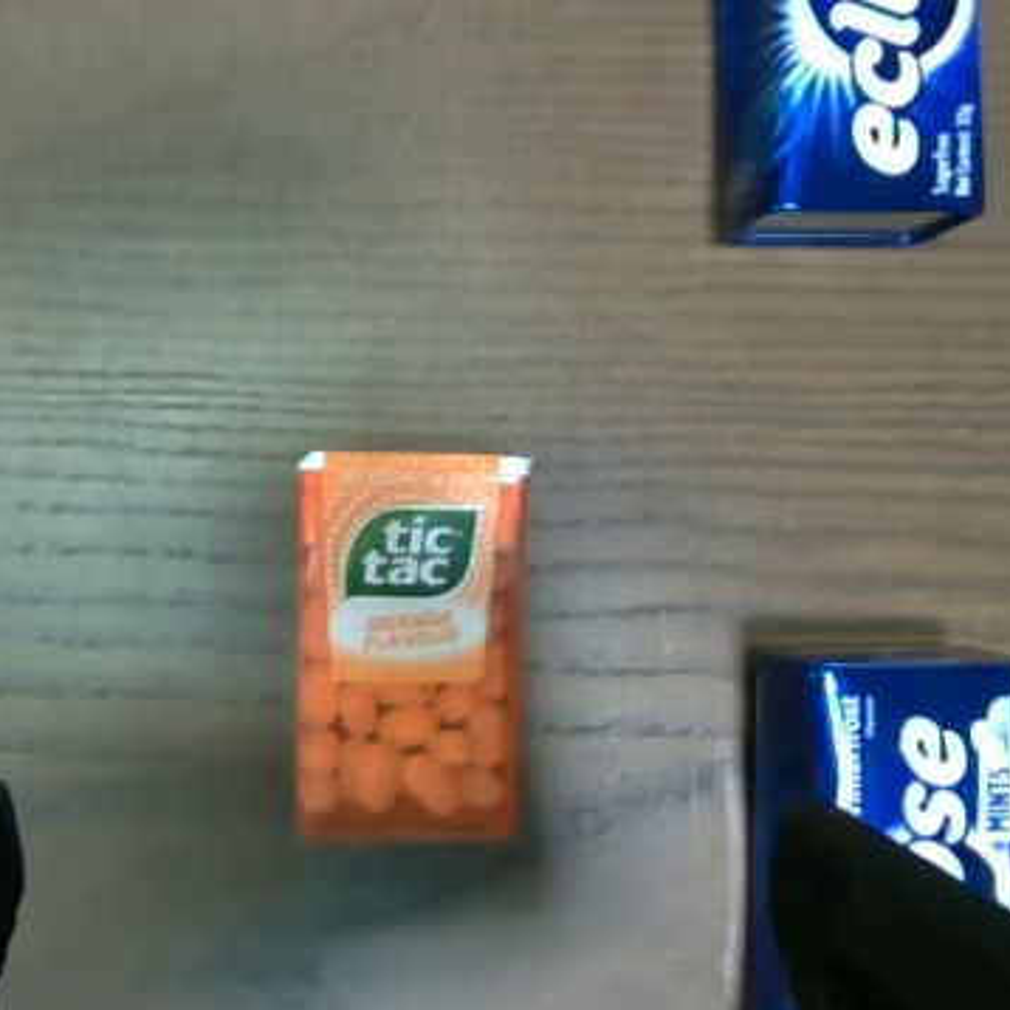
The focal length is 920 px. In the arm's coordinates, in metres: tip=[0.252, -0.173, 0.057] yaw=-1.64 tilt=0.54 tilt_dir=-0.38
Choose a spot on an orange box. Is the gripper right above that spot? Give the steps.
Orange box: pixel (410, 695)
Where the gripper would land: (336, 736)
Gap right in the image ~ 0.012 m
Gap up in the image ~ 0.007 m
Image right, in the arm's axes = (cos(yaw), sin(yaw)) = (cos(-1.64), sin(-1.64)) = (-0.069, -0.998)
Image up, in the arm's axes = (-sin(yaw), cos(yaw)) = (0.998, -0.069)
Move = gap right * image right + gap up * image up = 0.012 * (-0.069, -0.998) + 0.007 * (0.998, -0.069) = (0.006, -0.012) m
Goal = tip + move = (0.252, -0.173) + (0.006, -0.012) = (0.258, -0.185) m
Distance to move = sqrt(0.006**2 + (-0.012)**2) = 0.013 m
Lined up (within 0.02 m)? 0.013 < 0.02, so yes
